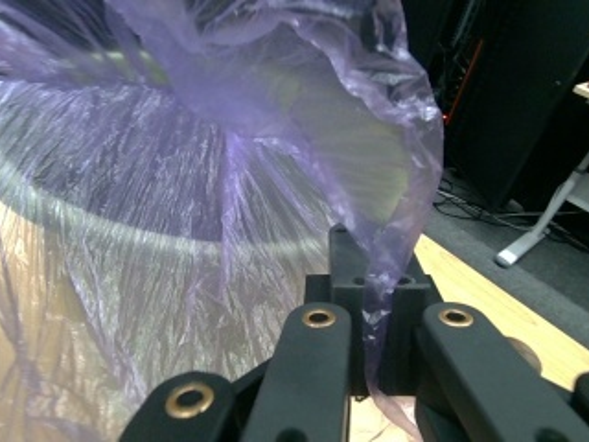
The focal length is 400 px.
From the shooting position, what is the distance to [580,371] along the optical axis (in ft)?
1.28

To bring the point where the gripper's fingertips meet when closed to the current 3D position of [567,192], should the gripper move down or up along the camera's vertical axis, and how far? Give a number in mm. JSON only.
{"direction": "up", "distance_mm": 131}

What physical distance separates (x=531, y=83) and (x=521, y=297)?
83.5cm

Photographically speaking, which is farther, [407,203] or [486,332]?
[407,203]

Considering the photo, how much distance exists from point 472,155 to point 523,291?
0.70 metres

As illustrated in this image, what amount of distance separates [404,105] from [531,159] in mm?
1790

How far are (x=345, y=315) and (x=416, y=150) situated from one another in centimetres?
6.8

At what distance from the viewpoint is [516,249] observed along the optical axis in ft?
5.45

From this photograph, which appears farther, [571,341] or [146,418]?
[571,341]

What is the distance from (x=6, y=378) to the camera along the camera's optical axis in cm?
29.9

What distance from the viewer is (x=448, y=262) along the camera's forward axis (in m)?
0.49

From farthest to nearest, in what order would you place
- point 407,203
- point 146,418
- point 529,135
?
point 529,135 → point 407,203 → point 146,418

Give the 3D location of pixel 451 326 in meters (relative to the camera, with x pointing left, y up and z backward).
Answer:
(-0.027, -0.018, -0.065)

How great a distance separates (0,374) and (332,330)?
328 millimetres

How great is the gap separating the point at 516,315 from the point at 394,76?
0.41 m

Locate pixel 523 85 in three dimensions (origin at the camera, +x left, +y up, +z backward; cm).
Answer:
(-92.0, 54.4, -152.5)

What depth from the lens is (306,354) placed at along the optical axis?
6.1 centimetres

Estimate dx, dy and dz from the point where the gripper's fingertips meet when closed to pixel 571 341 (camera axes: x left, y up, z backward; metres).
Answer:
(-0.292, -0.129, -0.309)

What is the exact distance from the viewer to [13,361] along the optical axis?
0.31 metres

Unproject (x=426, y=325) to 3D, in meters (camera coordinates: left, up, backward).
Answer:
(-0.023, -0.018, -0.068)

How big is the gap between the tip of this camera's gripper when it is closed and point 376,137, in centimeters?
4.3

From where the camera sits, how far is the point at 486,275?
1535mm

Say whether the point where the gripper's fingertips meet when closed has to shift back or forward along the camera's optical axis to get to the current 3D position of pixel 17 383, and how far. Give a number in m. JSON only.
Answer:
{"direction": "forward", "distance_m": 0.186}

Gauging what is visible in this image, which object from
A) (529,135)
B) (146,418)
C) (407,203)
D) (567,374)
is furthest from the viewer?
(529,135)

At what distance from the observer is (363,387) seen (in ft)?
0.27

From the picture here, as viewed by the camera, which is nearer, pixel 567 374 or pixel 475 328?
pixel 475 328

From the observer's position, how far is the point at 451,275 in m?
0.47
